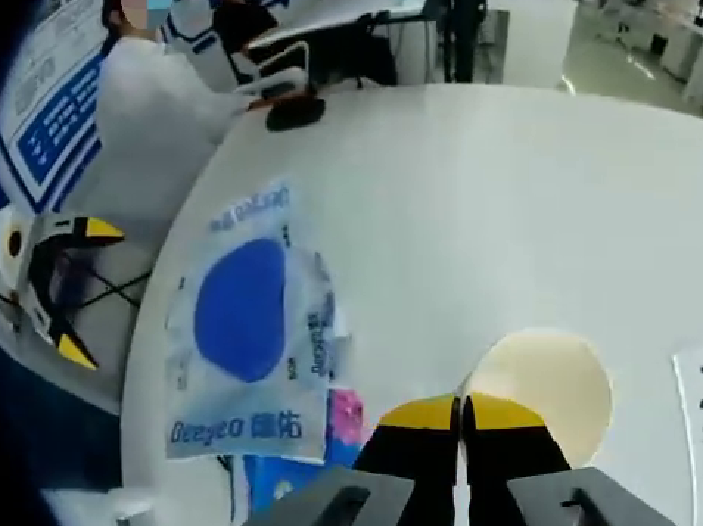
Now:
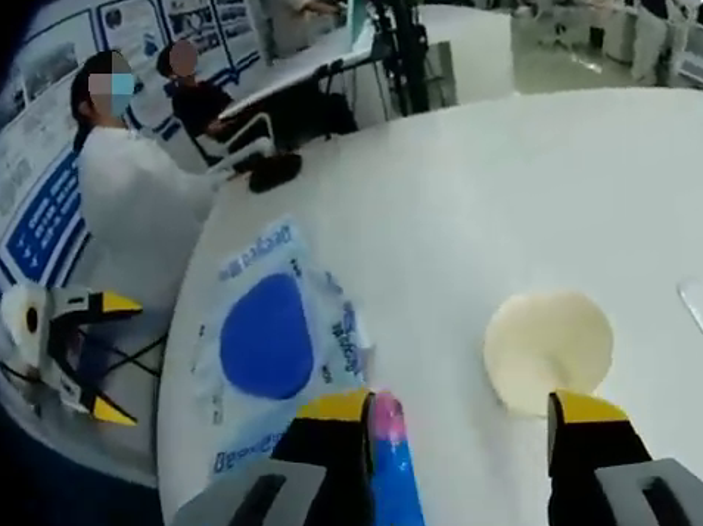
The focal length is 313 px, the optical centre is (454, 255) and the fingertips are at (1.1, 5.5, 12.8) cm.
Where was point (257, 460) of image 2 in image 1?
[211, 443]
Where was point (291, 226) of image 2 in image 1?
[290, 189]
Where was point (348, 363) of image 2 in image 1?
[316, 363]
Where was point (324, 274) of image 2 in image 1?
[314, 254]
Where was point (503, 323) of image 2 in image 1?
[497, 360]
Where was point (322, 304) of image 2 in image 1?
[304, 286]
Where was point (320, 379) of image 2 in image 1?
[285, 372]
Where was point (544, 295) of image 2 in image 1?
[546, 336]
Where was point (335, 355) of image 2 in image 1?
[304, 351]
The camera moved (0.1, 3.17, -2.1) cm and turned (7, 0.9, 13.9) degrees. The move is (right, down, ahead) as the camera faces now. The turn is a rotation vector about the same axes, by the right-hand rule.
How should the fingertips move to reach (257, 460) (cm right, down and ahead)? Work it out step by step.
Same point in image 1: (211, 443)
Lens distortion: too large to triangulate
Depth ≈ 10.4 cm
Right of the camera ≈ -9.6 cm
Down from the camera ≈ 9.9 cm
Offset = (right, down, depth) - fingertips = (-9.6, 9.9, 10.4) - (1.1, 5.5, 12.8) = (-10.7, 4.4, -2.4) cm
Between the fingers? no
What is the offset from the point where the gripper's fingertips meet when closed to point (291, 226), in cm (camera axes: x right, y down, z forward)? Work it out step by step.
Same point in image 1: (290, 189)
Lens distortion: large, but it has little effect on this depth
Corrected for the turn = (290, 189) rotated by (-7, -0.9, -13.9) degrees = (279, 269)
Shift in y = 269 - 226 = 43 px
Pixels from centre = 269 - 255 = 14 px
Depth = (focal length · move down - pixels from centre · move ahead) / shift = (313 · 3.17 - 14 · (-2.1)) / 43 = (992.21 - (-29.4)) / 43 = 1021.61 / 43 = 23.8 cm
Right of the camera ≈ -13.9 cm
Down from the camera ≈ -2.5 cm
Offset = (right, down, depth) - fingertips = (-13.9, -2.5, 23.8) - (1.1, 5.5, 12.8) = (-15.0, -8.0, 11.0) cm
Between the fingers? no
